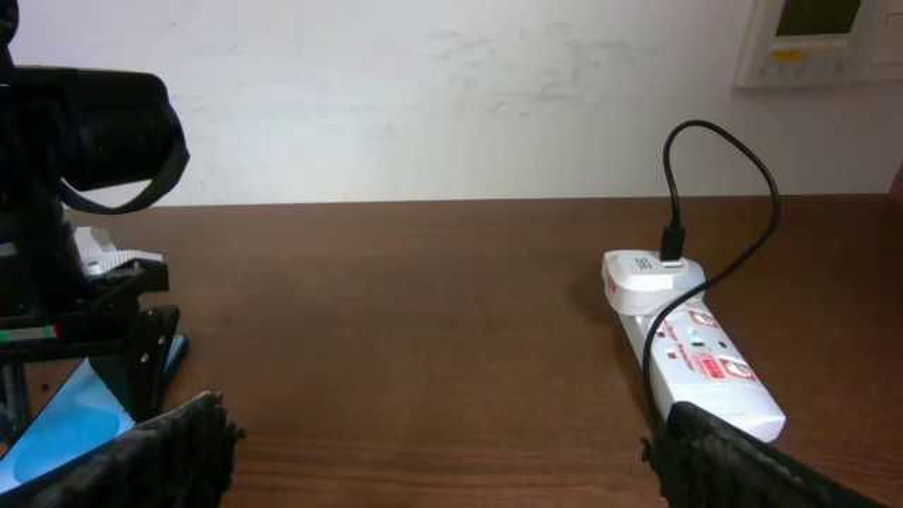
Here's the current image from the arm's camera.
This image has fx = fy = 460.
- How much farther forward along the gripper's pointing direction is the white adapter at x=700, y=371 than the fingertips? Reply in plain English.
- Estimated 6.6 inches.
- Which way to the white adapter at x=700, y=371 from the tool tip, left or right? Reply in plain English.
- right
